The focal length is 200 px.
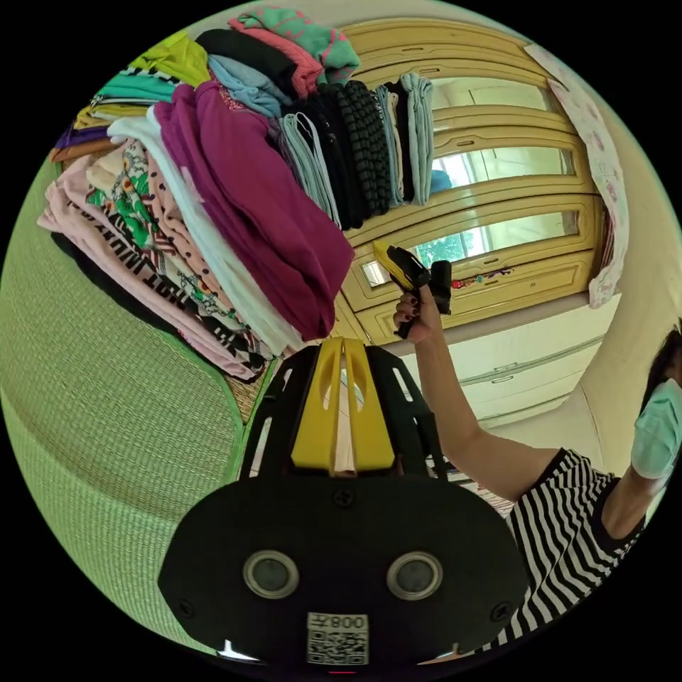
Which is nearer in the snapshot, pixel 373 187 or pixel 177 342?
pixel 177 342

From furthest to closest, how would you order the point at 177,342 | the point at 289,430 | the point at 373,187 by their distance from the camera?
the point at 373,187 → the point at 177,342 → the point at 289,430

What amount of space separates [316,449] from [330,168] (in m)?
0.587

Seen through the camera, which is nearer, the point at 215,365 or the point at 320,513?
the point at 320,513

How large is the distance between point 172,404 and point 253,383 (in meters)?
0.141

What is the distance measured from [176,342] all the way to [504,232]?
1.196 meters

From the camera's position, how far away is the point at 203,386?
239 millimetres

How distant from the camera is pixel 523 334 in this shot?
1.055 m

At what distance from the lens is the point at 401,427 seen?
72 mm

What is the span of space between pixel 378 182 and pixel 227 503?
62.0 centimetres

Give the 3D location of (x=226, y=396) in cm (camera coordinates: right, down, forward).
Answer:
(-17.8, 7.3, 26.7)

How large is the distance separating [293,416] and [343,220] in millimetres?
564

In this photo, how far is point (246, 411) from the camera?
11.42 inches

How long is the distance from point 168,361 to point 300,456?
0.837ft

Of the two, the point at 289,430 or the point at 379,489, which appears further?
the point at 289,430

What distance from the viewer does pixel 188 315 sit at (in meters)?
0.199

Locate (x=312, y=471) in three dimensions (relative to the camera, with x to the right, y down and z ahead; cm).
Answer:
(-1.1, 4.3, 6.1)

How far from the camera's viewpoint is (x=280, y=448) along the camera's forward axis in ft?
0.213

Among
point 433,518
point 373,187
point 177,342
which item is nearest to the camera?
point 433,518

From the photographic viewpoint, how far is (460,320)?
101.9 cm

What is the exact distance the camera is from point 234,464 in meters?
0.245

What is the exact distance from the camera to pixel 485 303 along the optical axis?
36.77 inches

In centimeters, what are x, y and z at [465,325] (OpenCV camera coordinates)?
(70.1, -12.8, 103.8)
